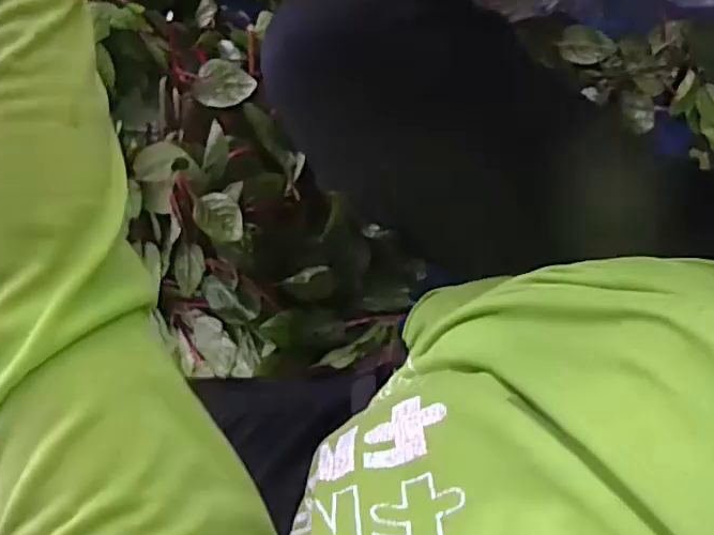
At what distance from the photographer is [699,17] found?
2.296 ft

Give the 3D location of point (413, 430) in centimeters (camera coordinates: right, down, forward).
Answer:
(2.4, 7.1, 27.8)

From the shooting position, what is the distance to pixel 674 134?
2.459 ft

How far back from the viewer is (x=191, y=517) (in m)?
0.23

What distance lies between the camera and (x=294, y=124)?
1.530 feet

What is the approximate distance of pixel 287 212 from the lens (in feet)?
2.36

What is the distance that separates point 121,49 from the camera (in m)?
0.74

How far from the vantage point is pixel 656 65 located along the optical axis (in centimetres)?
74.2

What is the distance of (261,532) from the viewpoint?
0.886ft

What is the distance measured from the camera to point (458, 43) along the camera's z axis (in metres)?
0.62
